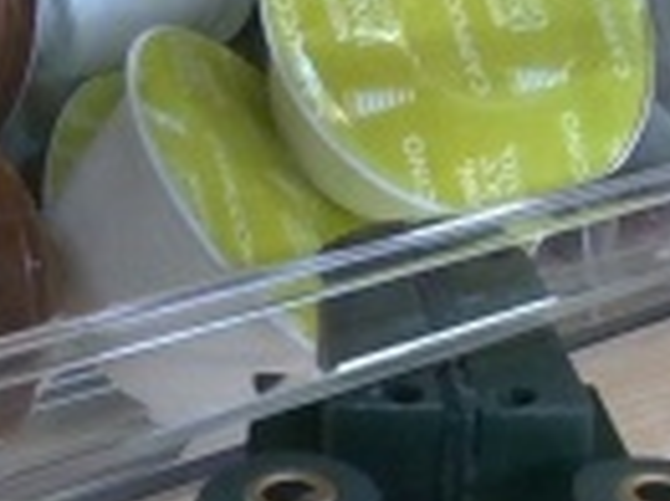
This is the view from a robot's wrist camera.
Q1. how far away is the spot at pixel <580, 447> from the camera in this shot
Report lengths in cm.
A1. 8.5

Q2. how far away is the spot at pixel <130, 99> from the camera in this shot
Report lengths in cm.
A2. 12.8

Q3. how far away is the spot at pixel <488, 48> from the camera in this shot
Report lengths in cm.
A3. 14.2

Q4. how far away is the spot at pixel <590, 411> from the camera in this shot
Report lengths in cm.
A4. 8.5

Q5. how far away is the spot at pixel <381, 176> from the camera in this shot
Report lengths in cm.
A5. 13.1

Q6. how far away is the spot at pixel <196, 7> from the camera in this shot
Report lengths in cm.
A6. 15.9

